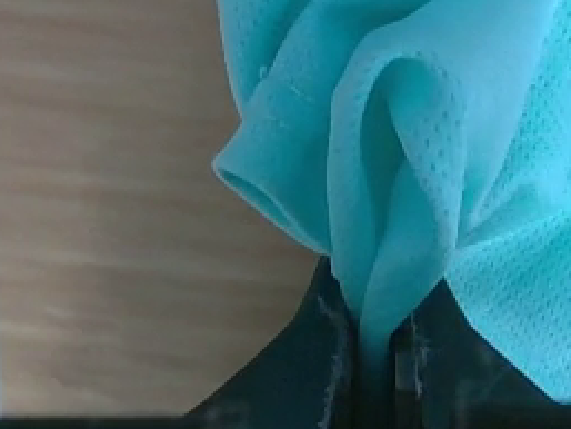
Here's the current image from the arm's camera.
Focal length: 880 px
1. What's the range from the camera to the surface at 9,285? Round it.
0.20 m.
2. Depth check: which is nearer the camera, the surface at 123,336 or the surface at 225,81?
The surface at 225,81.
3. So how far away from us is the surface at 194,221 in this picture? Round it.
0.19 m.
